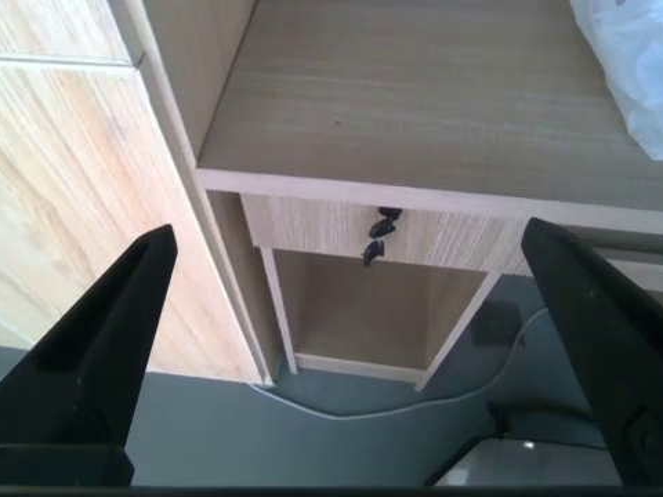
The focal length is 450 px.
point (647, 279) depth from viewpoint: 491 millimetres
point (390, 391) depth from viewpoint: 968 millimetres
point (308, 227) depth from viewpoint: 459 millimetres
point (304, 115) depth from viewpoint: 415 millimetres
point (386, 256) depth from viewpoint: 488 millimetres
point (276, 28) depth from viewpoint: 486 millimetres
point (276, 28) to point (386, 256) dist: 271 millimetres
